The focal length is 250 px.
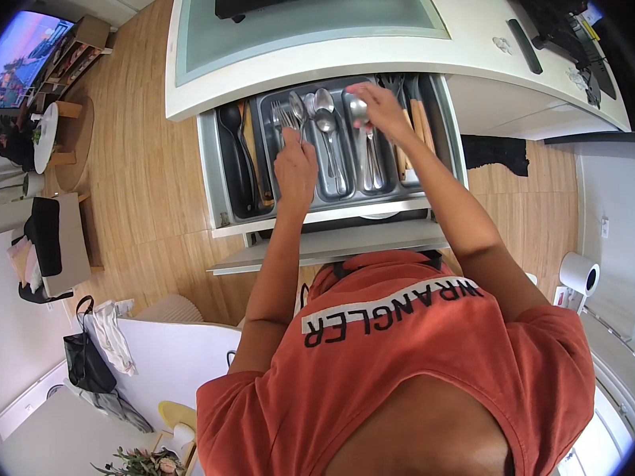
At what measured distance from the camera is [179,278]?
1419 mm

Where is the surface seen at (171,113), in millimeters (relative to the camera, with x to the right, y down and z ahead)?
(-290, -257, 380)

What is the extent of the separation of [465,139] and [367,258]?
1144 mm

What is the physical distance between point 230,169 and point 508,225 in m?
1.50

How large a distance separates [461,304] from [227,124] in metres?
0.55

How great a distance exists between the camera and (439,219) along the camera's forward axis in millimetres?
332

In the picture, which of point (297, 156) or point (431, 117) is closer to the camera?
point (297, 156)

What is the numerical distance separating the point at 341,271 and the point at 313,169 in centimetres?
17.8

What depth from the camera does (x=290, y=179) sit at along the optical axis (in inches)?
13.78

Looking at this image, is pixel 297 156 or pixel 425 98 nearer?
pixel 297 156

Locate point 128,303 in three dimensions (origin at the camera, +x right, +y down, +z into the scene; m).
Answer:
(-0.757, 0.250, 0.734)

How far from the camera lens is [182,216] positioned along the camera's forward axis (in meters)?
1.37

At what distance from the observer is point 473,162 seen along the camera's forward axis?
1.12 m

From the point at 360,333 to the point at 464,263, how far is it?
21.2 cm

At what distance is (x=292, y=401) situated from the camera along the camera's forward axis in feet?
0.52

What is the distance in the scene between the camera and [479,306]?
0.17m

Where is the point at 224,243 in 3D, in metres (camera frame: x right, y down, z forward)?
(-0.527, 0.025, 1.312)

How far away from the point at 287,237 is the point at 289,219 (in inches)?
1.02

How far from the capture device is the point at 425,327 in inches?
6.85

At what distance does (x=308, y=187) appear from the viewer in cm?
35.6
